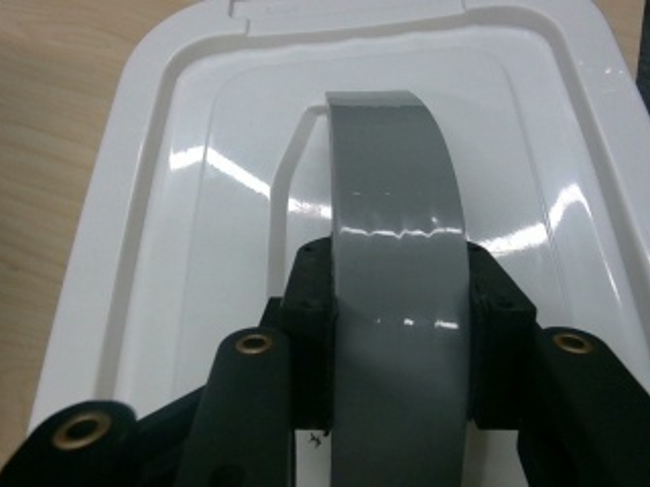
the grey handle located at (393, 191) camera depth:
9.2 centimeters
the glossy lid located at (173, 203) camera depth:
19.2 centimeters
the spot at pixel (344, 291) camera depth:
8.3 centimeters
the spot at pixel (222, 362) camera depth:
6.7 centimeters
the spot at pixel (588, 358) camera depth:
6.5 centimeters
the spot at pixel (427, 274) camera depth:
8.3 centimeters
